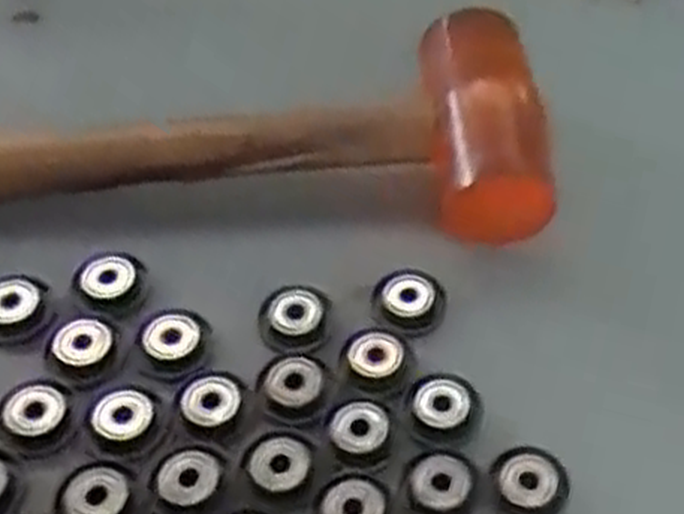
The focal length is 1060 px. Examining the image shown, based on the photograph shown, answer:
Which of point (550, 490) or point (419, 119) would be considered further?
point (419, 119)

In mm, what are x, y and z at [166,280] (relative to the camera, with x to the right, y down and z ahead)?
(-77, 11, 485)

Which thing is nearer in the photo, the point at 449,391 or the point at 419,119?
the point at 449,391

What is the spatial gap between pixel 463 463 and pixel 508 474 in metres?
0.018

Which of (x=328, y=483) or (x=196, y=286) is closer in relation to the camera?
(x=328, y=483)

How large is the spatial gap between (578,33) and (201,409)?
36.5cm

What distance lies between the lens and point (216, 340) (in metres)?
0.461

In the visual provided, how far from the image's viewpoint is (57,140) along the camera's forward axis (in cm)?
51.4

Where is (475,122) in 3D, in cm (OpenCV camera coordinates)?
(6.2, -6.3, 49.1)

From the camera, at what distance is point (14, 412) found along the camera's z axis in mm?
439

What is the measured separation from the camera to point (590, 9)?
0.624 meters

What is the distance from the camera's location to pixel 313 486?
41.4cm

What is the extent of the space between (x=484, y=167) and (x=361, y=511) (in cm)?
16.6

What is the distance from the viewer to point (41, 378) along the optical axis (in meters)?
0.448

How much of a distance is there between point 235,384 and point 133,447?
46 millimetres

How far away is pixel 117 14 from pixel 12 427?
1.186ft

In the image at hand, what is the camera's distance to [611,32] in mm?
642

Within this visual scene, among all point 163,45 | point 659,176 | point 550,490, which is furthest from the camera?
point 659,176

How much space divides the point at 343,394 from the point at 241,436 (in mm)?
43

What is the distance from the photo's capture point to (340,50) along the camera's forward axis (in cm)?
59.9

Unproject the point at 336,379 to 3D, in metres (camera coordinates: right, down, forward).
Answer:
(-0.002, 0.051, 0.442)

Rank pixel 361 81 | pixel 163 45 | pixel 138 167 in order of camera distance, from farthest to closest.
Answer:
pixel 163 45 > pixel 361 81 > pixel 138 167

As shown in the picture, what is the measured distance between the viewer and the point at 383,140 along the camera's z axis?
1.659ft
